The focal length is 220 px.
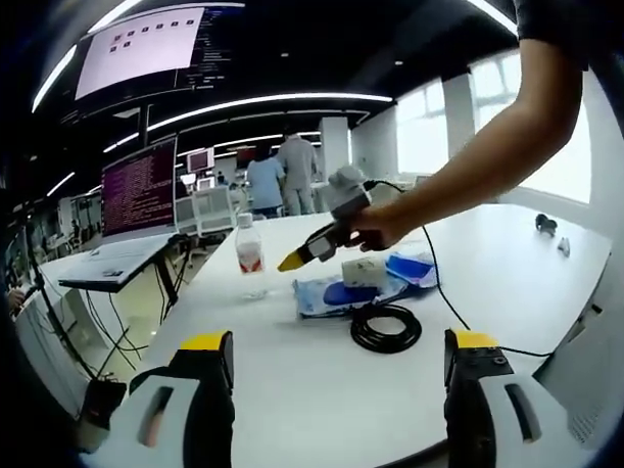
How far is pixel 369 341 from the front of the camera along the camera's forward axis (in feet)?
0.93

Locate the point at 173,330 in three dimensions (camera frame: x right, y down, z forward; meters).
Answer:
(-0.281, 0.184, 0.332)

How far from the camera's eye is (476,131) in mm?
2089

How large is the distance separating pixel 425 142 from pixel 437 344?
13.408 feet

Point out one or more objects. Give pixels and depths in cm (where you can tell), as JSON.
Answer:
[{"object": "white table", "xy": [312, 399], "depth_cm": 20.6}, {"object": "blue-and-white plastic packet", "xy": [327, 294], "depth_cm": 41.6}, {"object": "small white box", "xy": [363, 271], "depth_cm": 40.0}, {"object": "coiled black cable", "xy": [385, 327]}, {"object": "clear water bottle", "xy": [249, 258]}, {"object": "open laptop", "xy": [138, 189]}]

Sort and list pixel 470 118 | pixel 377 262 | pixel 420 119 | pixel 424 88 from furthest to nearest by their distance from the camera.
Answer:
1. pixel 420 119
2. pixel 424 88
3. pixel 470 118
4. pixel 377 262

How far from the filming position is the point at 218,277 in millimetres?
556

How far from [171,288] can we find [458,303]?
80.8cm

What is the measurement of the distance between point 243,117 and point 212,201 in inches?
139.84

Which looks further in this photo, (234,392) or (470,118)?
(470,118)

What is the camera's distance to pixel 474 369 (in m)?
0.05

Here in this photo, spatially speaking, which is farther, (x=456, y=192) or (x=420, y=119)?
(x=420, y=119)

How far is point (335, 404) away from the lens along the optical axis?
19.5 cm

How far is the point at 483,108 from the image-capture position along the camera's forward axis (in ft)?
6.04

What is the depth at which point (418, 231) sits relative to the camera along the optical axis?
2.599 feet

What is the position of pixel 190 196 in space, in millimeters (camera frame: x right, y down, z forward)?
(-1500, -463, 2333)

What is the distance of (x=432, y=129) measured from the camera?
3.07 meters

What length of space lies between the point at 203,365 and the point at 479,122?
133.88 inches
